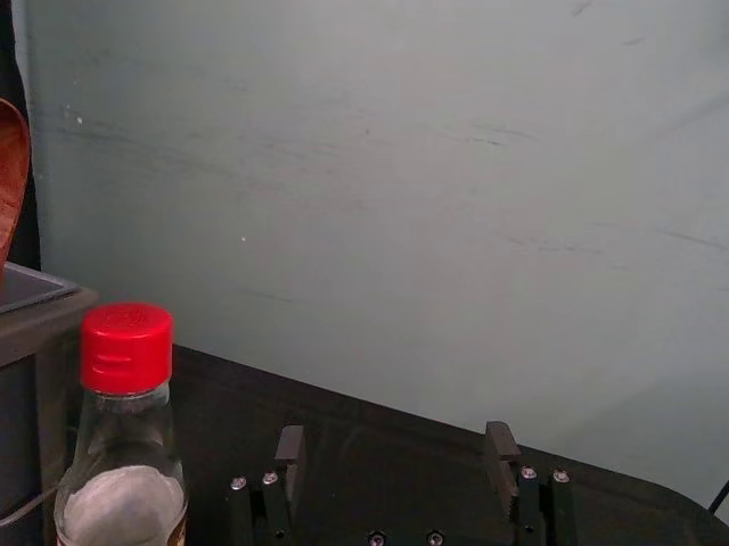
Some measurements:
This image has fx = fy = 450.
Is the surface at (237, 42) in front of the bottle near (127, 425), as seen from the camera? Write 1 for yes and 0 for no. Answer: 0
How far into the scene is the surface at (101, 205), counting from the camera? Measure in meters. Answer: 0.799m
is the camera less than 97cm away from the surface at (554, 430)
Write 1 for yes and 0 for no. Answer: 1
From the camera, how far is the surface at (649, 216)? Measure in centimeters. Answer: 61.4cm
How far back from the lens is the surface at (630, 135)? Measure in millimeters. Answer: 591mm
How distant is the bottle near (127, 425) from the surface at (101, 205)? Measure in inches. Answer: 30.1in
